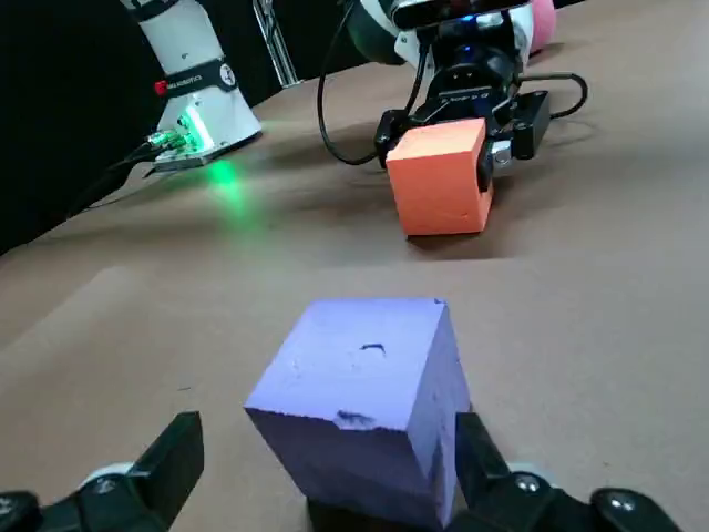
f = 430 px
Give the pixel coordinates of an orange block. (440, 177)
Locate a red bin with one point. not in the image
